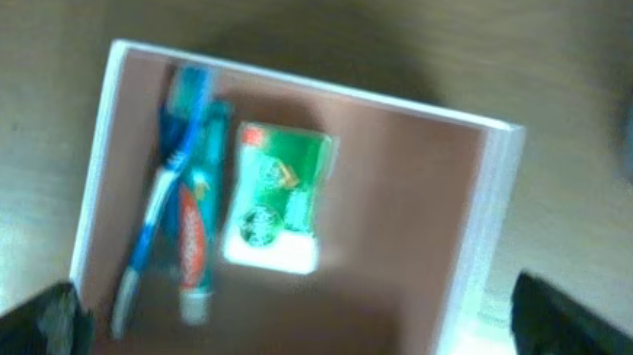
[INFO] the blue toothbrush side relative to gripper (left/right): left
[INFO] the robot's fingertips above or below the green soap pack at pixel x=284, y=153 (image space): below
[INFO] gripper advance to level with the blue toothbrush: 8.4 in
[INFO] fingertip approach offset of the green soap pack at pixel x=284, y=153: 7.3 in
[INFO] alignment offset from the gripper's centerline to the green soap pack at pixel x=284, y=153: right by 0.1 in and down by 2.3 in
